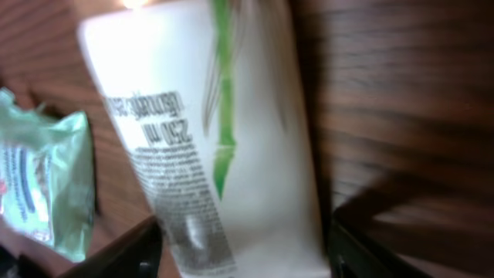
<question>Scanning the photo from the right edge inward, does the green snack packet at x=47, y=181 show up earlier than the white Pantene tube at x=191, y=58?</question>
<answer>no</answer>
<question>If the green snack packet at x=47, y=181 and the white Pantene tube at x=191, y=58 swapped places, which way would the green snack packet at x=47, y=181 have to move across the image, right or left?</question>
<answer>right</answer>
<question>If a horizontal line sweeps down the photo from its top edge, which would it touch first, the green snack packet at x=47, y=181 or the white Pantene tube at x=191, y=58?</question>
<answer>the white Pantene tube</answer>
